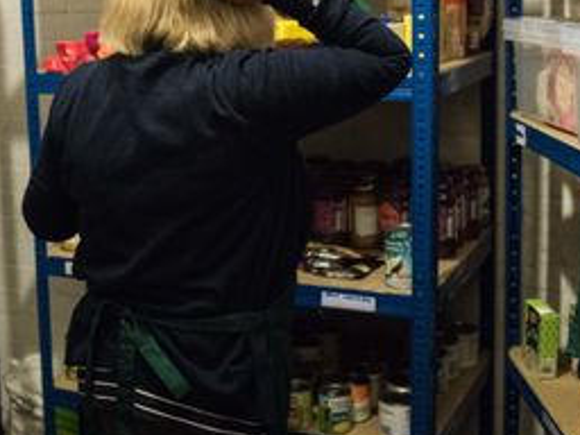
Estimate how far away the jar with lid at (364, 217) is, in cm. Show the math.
Endpoints: (362, 177), (365, 248)
Physical span: about 18.4 cm
Span in pixels = sqrt((365 - 362)^2 + (248 - 177)^2) = 71 px
Focal length: about 1110 px
Distance = focal length * physical span / span in pixels = 1110 * 18.4 / 71 = 287.7 cm
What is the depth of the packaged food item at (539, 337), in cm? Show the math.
Endpoints: (542, 299), (542, 375)
Physical span: about 18.9 cm
Span in pixels = 375 - 299 = 76 px
Distance = focal length * physical span / span in pixels = 1110 * 18.9 / 76 = 276.0 cm
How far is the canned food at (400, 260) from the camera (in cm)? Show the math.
Endpoints: (400, 223), (400, 290)
Physical span: about 15.8 cm
Span in pixels = 290 - 223 = 67 px
Distance = focal length * physical span / span in pixels = 1110 * 15.8 / 67 = 261.8 cm
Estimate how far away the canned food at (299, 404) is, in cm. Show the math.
Endpoints: (301, 377), (301, 432)
Physical span: about 13.7 cm
Span in pixels = 432 - 377 = 55 px
Distance = focal length * physical span / span in pixels = 1110 * 13.7 / 55 = 276.5 cm
